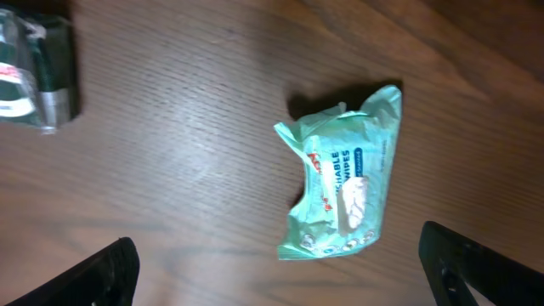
Relative to the camera, the spot at pixel <18, 114> sits at a depth of 15.6 centimetres.
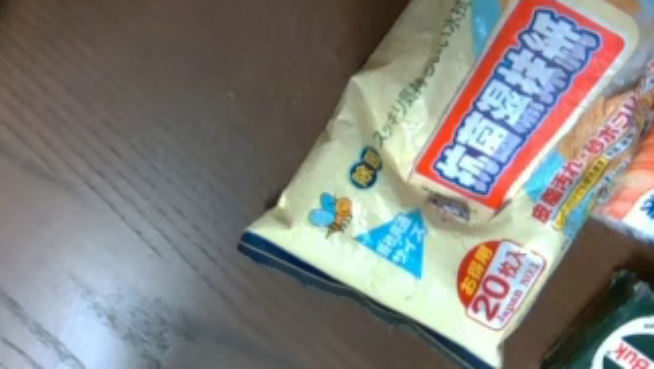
Relative to the camera, the spot at pixel <104, 61> sits at a depth of 30.4 centimetres.
